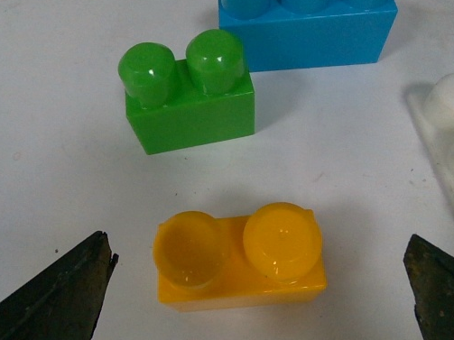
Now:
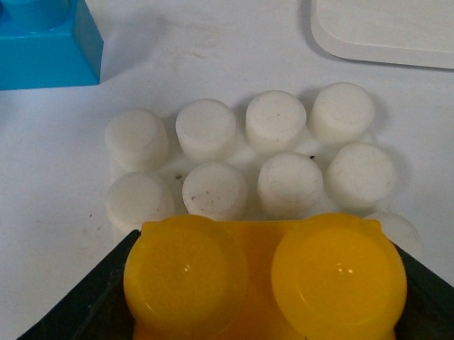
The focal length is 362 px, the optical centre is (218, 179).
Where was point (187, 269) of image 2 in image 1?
moved
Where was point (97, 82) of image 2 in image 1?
[376, 60]
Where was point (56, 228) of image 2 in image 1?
[383, 181]
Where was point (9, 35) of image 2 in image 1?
[344, 13]
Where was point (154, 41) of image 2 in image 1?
[414, 25]
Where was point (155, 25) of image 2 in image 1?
[410, 13]
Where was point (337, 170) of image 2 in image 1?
out of view
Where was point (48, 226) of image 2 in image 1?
[375, 179]
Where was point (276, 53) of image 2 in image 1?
out of view
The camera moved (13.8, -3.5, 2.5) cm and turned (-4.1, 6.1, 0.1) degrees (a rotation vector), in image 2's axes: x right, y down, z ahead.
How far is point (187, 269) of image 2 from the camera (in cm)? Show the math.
Same point in image 1: it moved, so can't triangulate
Estimated depth ≈ 7.1 cm
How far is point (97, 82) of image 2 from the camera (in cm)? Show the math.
Same point in image 1: (376, 60)
Lens distortion: small
With the camera's turn undone = (376, 60) rotated by (4.1, -6.1, -0.1) degrees = (335, 36)
Disparity in x = 335 - 97 = 238 px
Pixels from centre = 335 - 218 = 117 px
Depth = (focal length × move right - pixels from centre × move ahead) / disparity = (362 × 13.8 - 117 × 2.5) / 238 = (4995.6 - 292.5) / 238 = 4703.1 / 238 = 19.8 cm
